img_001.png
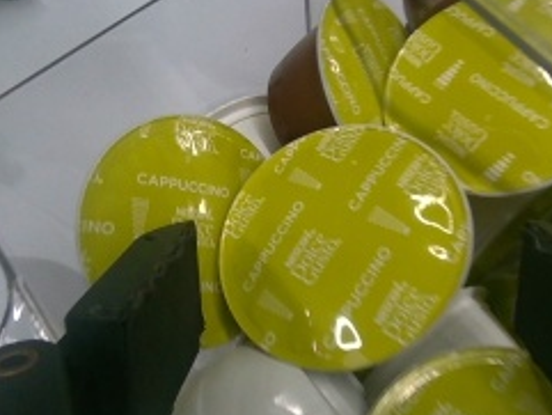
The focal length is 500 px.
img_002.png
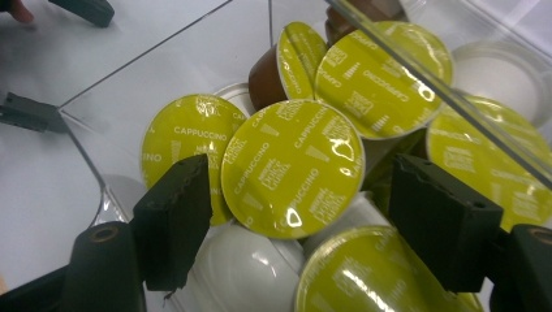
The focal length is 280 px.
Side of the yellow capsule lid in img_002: right.
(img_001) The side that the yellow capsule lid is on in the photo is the right.
